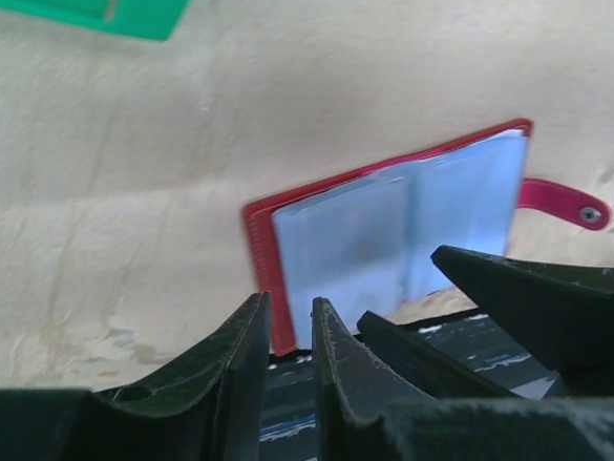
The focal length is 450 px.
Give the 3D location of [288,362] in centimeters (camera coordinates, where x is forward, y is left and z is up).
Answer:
(26.6, 1.1, -7.8)

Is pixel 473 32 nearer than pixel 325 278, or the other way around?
pixel 473 32

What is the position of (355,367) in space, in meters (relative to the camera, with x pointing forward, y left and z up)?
(0.087, -0.009, -0.026)

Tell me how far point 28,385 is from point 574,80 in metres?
0.31

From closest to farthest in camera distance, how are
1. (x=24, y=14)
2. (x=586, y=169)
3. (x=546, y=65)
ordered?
(x=24, y=14) < (x=546, y=65) < (x=586, y=169)

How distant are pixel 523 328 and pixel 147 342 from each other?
17.3cm

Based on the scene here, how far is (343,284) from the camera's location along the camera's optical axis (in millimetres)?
235

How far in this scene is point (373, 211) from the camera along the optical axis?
0.708ft

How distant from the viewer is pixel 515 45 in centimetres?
20.7

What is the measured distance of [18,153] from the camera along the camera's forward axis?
5.80 inches

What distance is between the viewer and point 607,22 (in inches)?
8.73

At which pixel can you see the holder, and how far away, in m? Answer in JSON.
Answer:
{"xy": [259, 237], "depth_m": 0.205}

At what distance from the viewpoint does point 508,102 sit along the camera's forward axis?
0.736 feet

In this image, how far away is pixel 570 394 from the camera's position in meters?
0.19

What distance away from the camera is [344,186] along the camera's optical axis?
0.678ft

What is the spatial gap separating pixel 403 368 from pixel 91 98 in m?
0.15

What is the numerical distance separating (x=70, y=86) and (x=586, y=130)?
0.27 m

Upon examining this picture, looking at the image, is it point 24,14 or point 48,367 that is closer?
point 24,14
